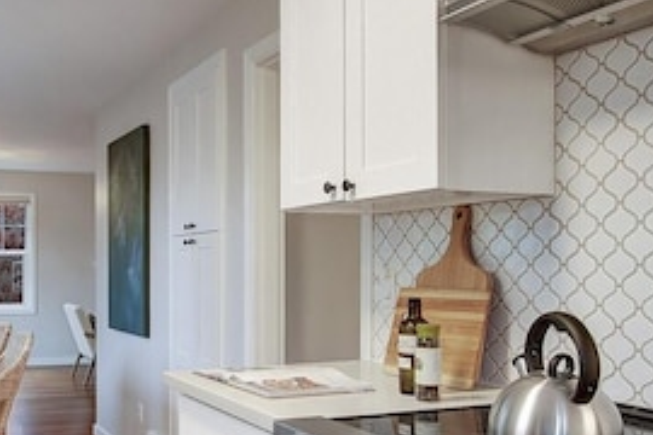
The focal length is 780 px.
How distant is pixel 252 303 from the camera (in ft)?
10.7

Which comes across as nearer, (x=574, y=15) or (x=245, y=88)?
(x=574, y=15)

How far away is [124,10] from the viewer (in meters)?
3.49

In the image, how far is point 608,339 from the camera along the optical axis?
171 centimetres

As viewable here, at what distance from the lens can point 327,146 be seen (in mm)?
2030

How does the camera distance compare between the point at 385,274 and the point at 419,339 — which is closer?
the point at 419,339

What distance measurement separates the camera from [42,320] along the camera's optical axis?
9144mm

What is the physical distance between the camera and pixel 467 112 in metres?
1.73

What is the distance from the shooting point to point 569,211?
6.02 feet

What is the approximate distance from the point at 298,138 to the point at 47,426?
447cm

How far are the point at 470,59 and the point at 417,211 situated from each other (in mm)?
596

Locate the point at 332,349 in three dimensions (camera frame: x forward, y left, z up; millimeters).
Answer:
(3627, -18, -614)

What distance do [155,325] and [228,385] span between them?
2.49 meters

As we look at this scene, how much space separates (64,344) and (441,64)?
864 cm

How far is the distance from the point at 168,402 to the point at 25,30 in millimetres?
2019

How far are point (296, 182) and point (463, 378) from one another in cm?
67

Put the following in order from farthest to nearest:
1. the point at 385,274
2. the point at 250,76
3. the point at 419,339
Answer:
the point at 250,76 > the point at 385,274 > the point at 419,339

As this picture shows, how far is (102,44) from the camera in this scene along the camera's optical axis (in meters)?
3.97

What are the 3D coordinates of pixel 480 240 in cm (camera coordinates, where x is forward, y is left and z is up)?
(207, -37, -7)

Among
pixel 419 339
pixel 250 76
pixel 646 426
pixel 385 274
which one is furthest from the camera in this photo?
pixel 250 76

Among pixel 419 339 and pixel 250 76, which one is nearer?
pixel 419 339

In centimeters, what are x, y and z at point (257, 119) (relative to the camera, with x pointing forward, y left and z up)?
(331, 30, 40)

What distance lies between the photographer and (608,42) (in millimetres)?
1788
